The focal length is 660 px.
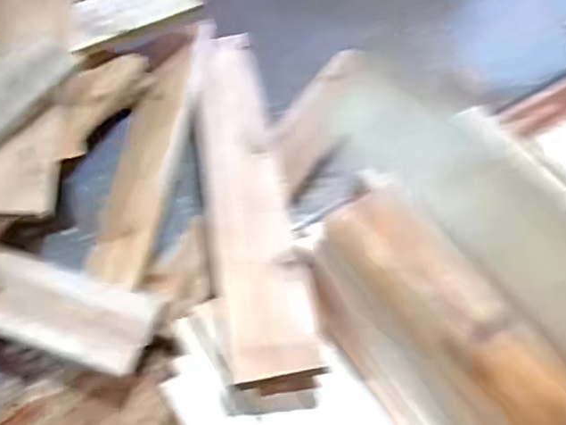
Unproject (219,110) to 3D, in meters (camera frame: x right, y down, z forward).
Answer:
(-0.076, -0.123, 0.790)

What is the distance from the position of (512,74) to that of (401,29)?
20.7 centimetres

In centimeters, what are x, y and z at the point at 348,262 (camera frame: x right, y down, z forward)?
(6.0, 4.6, 61.0)

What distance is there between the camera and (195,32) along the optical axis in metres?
0.868

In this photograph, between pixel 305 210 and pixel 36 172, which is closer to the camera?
pixel 36 172

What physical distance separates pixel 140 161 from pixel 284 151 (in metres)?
0.168

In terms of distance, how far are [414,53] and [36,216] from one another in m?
0.793

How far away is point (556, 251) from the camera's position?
444mm

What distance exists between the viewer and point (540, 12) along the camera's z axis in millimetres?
1095

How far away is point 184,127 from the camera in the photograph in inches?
30.48

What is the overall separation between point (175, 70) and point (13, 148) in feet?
0.877

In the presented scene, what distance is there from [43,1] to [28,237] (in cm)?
27.0

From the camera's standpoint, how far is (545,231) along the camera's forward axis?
0.446 m

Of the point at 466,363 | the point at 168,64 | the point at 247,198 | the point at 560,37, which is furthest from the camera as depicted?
the point at 560,37

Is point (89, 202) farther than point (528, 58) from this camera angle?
No

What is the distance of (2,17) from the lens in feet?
2.339

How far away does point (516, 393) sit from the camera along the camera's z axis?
0.535 m

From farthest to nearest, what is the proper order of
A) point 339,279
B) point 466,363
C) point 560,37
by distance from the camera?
point 560,37, point 339,279, point 466,363

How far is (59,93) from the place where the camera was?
0.670 metres

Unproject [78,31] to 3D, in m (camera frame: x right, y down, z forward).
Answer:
(-0.242, -0.214, 0.771)

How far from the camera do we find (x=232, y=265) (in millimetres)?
599

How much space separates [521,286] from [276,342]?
0.641ft
